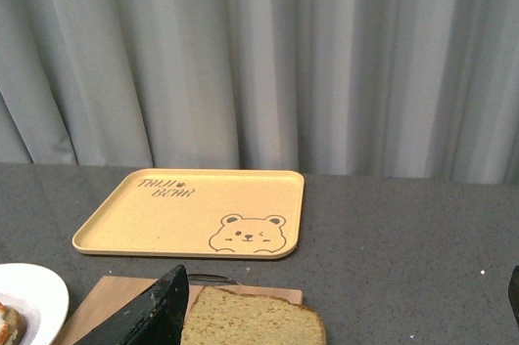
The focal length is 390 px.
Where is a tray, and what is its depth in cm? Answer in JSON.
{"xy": [182, 214], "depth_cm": 60.6}
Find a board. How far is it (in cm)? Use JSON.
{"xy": [123, 291], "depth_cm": 44.8}
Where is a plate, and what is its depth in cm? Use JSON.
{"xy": [34, 302], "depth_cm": 42.2}
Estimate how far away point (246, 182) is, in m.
0.69
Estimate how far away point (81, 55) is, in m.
0.61
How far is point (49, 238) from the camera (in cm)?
55.7
